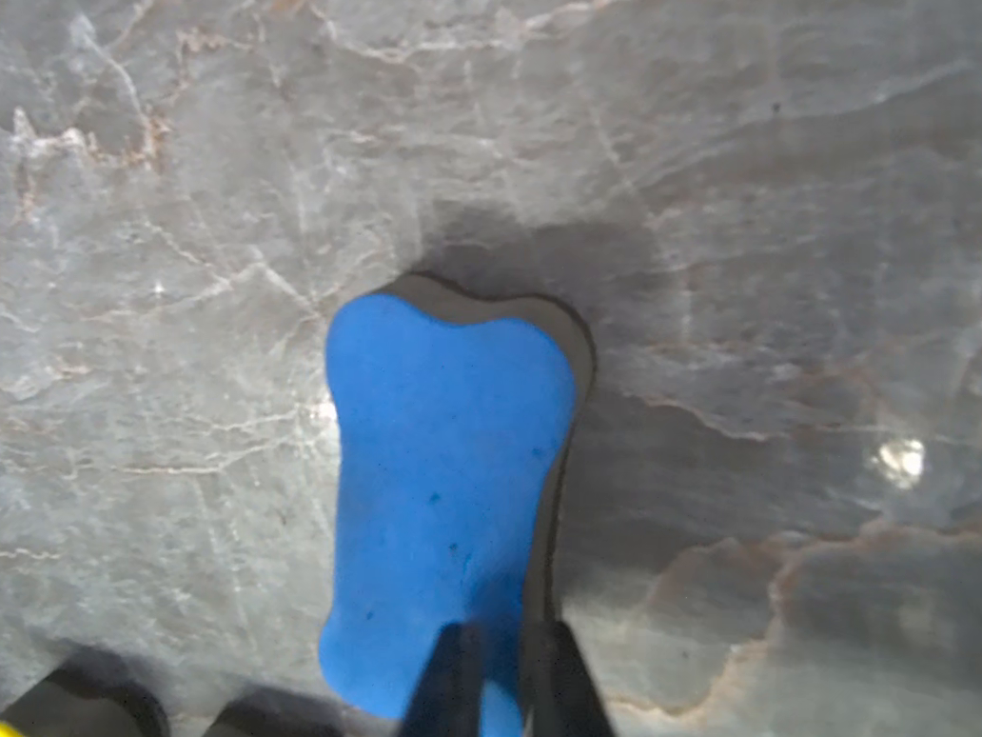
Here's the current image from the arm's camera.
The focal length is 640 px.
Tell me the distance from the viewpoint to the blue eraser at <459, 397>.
3.6in

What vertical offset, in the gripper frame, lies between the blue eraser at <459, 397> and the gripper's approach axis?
1.4in up

